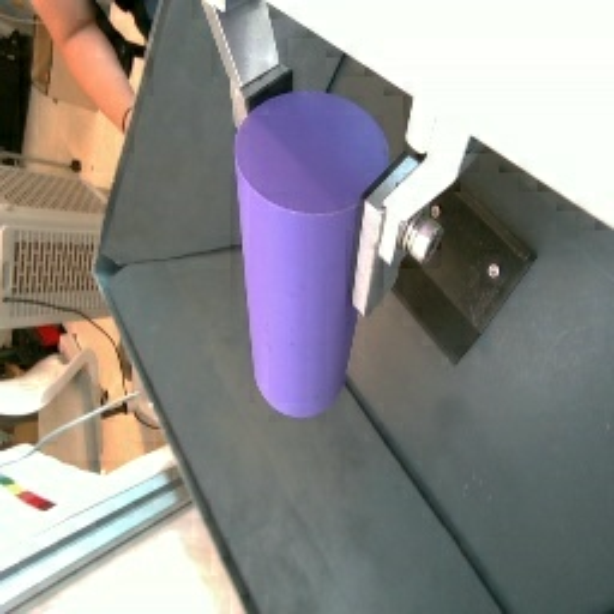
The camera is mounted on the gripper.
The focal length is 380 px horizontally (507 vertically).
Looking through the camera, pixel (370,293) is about 122 mm away.
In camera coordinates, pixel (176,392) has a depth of 494 mm.
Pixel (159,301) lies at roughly 549 mm from the camera.
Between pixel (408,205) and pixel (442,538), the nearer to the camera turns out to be pixel (408,205).
